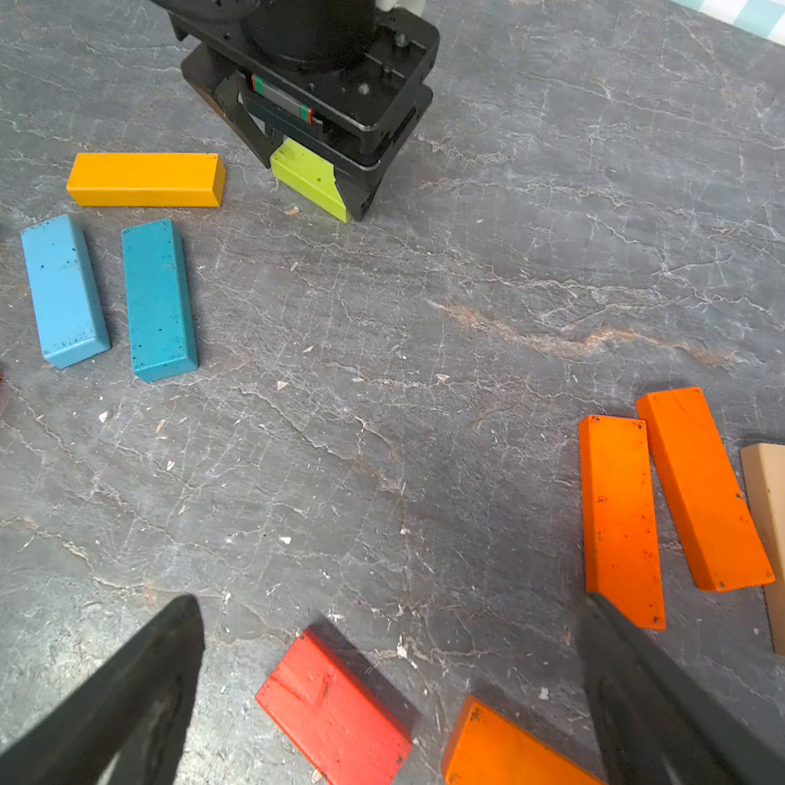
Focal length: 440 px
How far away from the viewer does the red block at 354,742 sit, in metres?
Roughly 0.176 metres.
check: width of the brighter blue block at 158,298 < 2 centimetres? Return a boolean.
false
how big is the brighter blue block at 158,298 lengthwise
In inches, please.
3.6 inches or so.
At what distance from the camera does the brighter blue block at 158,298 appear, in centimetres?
It's 24.6 centimetres away.
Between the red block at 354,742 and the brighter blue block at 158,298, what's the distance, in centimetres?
The distance is about 22.3 centimetres.
